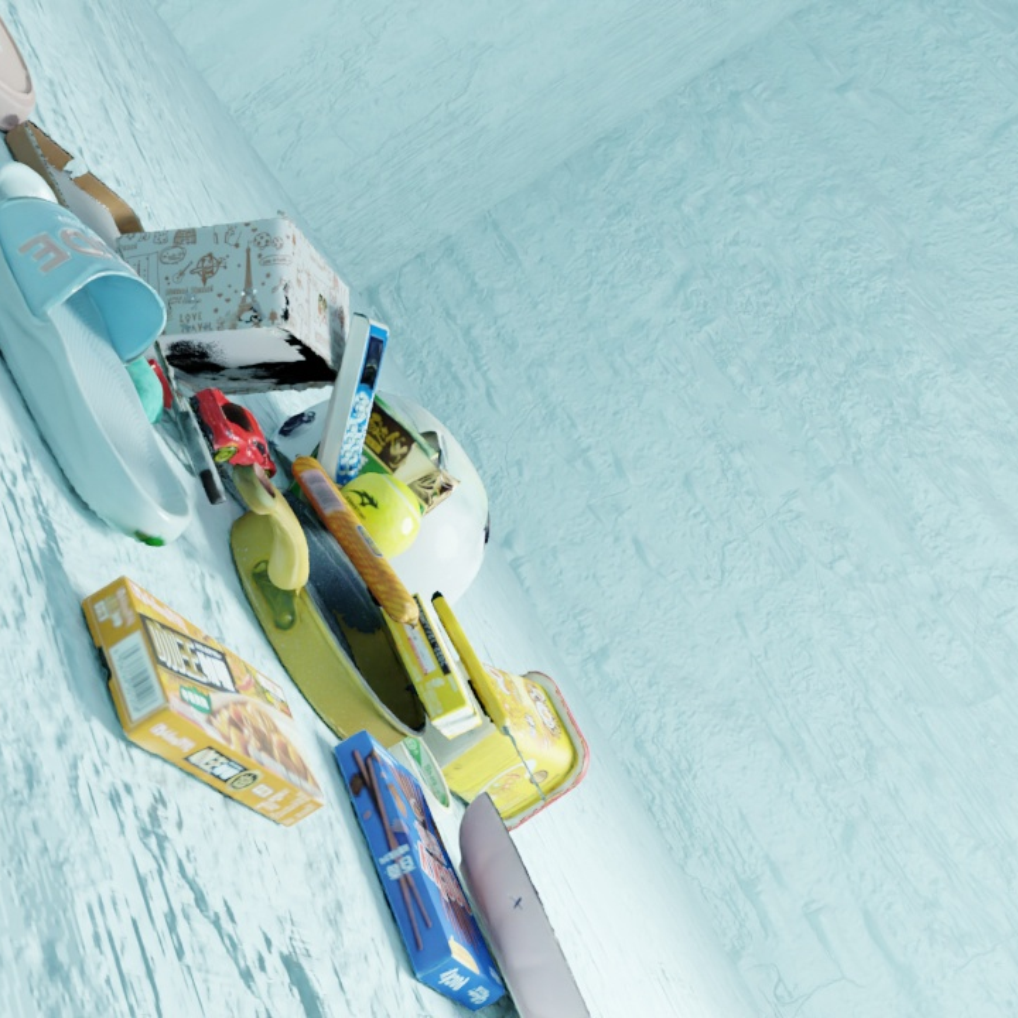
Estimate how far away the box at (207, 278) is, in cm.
95.2
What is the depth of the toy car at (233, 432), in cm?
90.8
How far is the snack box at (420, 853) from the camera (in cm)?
77.9
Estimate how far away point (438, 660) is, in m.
0.93
